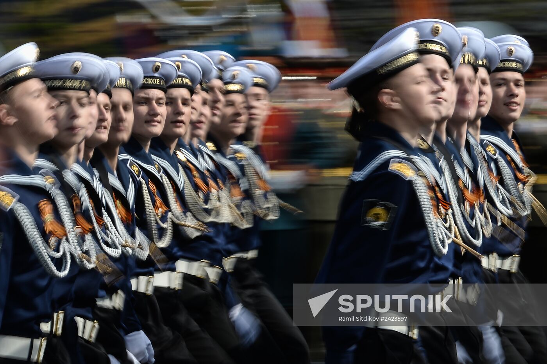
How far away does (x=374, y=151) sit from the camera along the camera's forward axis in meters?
7.15

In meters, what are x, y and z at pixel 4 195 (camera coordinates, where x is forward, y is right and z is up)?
(6.44, -0.91, -0.05)

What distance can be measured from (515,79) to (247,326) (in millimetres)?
2205

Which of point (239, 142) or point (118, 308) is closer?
point (118, 308)

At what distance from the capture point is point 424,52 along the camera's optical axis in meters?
7.69

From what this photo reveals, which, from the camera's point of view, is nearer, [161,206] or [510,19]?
[161,206]

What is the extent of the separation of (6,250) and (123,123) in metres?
2.70

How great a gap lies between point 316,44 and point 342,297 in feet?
28.5

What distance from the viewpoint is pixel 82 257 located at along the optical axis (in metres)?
7.15

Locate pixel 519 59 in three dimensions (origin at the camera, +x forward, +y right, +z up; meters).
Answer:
(11.65, 1.51, 0.75)

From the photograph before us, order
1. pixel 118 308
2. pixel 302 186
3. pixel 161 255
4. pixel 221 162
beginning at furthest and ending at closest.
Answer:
pixel 302 186
pixel 221 162
pixel 161 255
pixel 118 308

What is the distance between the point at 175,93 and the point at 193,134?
0.79 m

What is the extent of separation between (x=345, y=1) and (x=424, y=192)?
9243mm

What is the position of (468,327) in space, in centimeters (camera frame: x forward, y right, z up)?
(805, 83, -62)

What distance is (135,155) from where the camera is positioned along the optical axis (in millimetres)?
9664

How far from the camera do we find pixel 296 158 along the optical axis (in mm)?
14320

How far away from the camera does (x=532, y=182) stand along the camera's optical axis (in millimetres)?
11328

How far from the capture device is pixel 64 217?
6.88 m

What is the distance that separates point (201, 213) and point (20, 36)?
4.75 m

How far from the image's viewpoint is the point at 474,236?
8.76 m

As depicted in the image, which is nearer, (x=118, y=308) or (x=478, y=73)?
(x=118, y=308)

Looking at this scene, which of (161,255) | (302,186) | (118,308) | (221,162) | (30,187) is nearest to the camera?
(30,187)

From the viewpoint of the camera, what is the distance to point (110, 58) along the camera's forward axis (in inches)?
367
